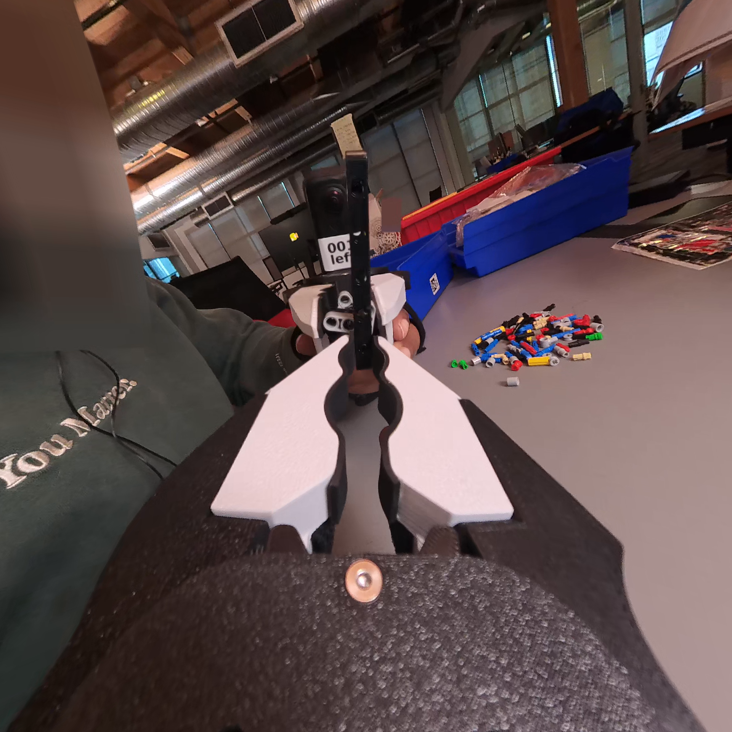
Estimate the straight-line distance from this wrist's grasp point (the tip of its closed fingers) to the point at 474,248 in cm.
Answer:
49.3

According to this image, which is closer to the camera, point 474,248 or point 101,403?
point 101,403

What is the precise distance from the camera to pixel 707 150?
3.036 m

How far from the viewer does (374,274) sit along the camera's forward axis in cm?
24.5

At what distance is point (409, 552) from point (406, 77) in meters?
6.705

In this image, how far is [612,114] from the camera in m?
2.573

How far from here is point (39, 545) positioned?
169mm

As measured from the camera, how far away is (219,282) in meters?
1.249

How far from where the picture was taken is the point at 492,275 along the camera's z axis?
0.567m

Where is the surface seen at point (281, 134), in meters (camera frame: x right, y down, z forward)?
(-1.260, -3.439, 4.560)

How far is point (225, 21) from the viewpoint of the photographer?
8.470ft

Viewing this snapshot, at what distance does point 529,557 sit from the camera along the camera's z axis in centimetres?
5.6

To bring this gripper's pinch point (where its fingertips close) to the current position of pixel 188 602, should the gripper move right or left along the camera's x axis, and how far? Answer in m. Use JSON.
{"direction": "left", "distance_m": 0.027}

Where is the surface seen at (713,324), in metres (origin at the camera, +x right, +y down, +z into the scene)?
(0.261, -0.031, 0.231)

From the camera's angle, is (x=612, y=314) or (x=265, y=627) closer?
(x=265, y=627)

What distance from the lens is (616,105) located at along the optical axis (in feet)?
9.481

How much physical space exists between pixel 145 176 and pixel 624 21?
6.899 m

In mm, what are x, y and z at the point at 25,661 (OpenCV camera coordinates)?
(-167, 145, 150)

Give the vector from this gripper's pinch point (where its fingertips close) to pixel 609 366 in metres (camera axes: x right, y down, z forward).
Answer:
(0.190, 0.015, 0.086)

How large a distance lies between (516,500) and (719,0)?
409 millimetres

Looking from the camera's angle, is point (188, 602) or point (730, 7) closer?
point (188, 602)

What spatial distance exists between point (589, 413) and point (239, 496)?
22.9cm

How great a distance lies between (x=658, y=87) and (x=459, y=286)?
337 mm

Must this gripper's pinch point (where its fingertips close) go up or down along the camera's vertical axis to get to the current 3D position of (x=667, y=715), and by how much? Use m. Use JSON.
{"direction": "down", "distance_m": 0.060}

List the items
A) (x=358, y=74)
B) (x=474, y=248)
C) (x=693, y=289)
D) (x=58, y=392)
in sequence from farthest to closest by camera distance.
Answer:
(x=358, y=74) → (x=474, y=248) → (x=693, y=289) → (x=58, y=392)

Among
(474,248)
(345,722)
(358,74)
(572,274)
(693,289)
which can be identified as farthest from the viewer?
(358,74)

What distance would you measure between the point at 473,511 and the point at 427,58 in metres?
6.914
